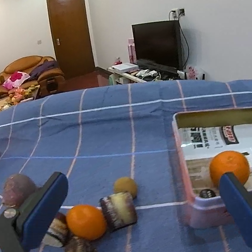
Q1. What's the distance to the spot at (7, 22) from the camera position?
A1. about 2.92 metres

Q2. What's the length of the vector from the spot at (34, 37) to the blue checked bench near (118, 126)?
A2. about 4.18 metres

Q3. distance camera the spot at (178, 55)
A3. about 1.42 metres

